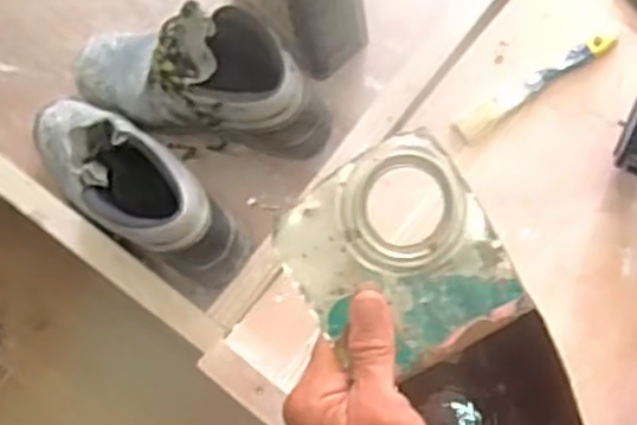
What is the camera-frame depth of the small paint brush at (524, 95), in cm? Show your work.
Edges: (458, 138), (610, 33)
True size parallel to the image plane ~ 16.9 cm
Size in the image = sqrt((610 - 458)**2 + (138 - 33)**2) = 185 px
Focal length ~ 800 px
Distance from the camera = focal length * true size / size in the image = 800 * 16.9 / 185 = 73.1 cm
